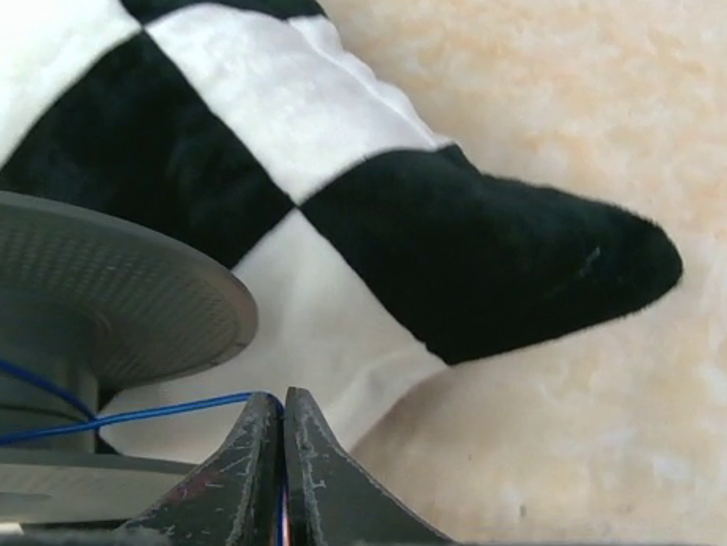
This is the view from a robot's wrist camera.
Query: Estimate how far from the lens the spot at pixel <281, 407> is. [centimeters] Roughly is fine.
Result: 13 cm
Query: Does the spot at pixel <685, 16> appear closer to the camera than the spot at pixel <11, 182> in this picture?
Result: no
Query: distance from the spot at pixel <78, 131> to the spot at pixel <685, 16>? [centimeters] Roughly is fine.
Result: 42 cm
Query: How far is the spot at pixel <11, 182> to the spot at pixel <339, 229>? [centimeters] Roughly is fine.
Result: 20 cm
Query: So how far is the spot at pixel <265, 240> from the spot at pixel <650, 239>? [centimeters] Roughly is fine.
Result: 19 cm
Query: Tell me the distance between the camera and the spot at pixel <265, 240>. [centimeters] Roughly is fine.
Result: 32 cm
